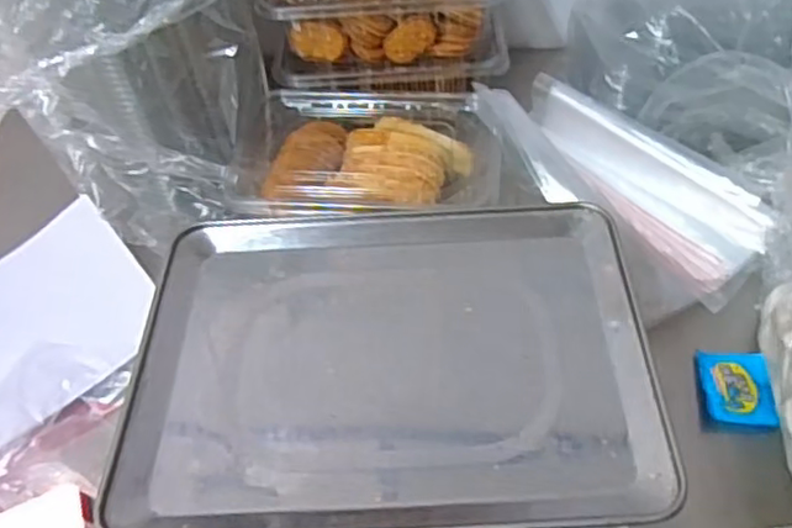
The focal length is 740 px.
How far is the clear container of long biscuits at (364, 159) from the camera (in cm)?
70.5
